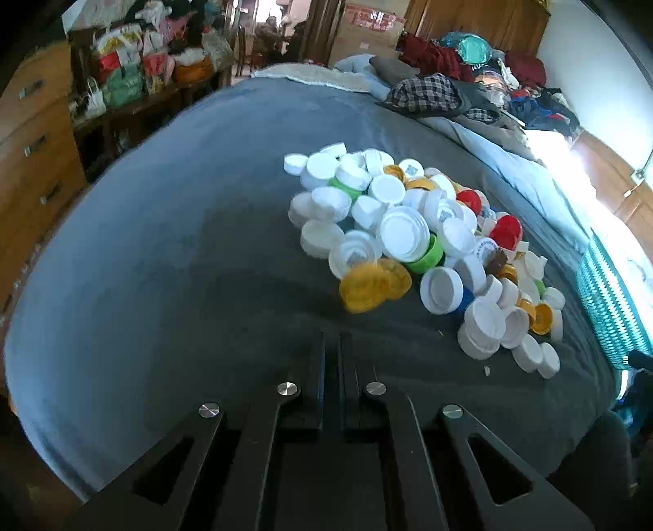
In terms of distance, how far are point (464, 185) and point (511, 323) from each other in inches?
12.06

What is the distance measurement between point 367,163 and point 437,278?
0.129 metres

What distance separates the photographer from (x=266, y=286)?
0.145 m

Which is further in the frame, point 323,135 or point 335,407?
point 323,135

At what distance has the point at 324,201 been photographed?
17.6cm

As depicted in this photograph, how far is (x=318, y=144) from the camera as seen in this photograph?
30.4cm

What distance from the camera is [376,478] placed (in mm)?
87

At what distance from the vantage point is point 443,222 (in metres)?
0.173

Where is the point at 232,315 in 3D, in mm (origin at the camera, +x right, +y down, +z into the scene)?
(-51, 21, 129)

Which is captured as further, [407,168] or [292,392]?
[407,168]

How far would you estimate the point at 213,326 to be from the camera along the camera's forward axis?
4.81 inches

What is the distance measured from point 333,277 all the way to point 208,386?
0.099 metres

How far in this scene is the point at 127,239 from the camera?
0.460 feet

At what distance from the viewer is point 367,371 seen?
9.6cm

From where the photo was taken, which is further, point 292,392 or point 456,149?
point 456,149

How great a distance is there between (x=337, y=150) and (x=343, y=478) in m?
0.301

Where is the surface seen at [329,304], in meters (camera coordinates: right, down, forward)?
(0.002, 0.017, 0.147)
